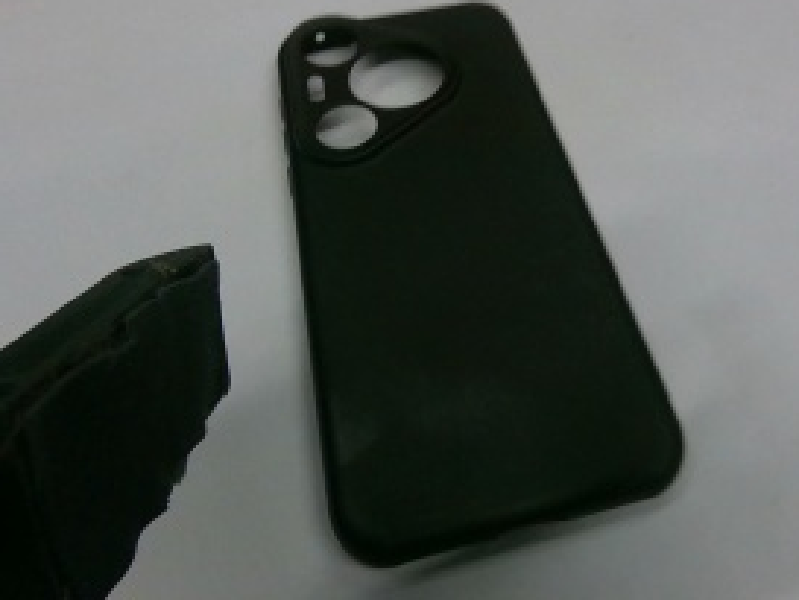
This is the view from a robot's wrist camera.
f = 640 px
- What's the distance to the black case from the camera position?
[A] 16 cm [B] 27 cm
- [A]
- Quick check: width of the black case?
[A] 3 cm [B] 2 cm [C] 7 cm
- [C]
